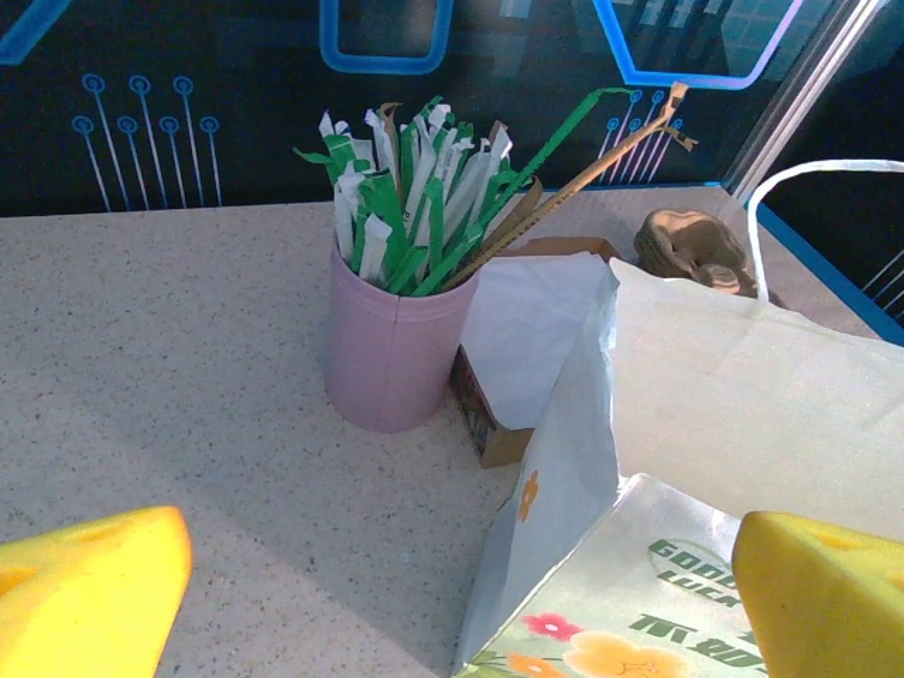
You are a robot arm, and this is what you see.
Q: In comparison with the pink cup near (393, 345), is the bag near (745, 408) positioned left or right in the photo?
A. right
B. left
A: A.
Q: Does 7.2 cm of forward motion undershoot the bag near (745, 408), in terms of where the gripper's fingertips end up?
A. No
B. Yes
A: B.
